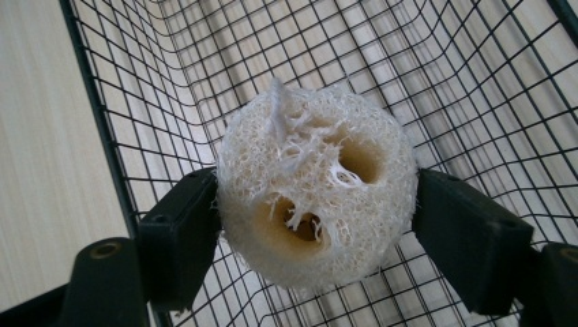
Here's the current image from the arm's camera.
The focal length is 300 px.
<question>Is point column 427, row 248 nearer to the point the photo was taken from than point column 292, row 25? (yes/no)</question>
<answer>Yes</answer>
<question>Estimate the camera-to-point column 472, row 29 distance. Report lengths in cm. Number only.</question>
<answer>15.9</answer>
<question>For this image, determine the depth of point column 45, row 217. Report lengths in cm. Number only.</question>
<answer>19.9</answer>
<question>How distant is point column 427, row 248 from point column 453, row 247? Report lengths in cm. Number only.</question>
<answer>1.2</answer>
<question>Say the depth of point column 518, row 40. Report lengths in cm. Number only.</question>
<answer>15.6</answer>
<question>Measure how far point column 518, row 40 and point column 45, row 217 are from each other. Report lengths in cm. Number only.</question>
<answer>30.7</answer>
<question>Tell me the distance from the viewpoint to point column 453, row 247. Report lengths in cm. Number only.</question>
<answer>7.5</answer>
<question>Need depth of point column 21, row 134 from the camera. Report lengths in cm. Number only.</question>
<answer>20.9</answer>
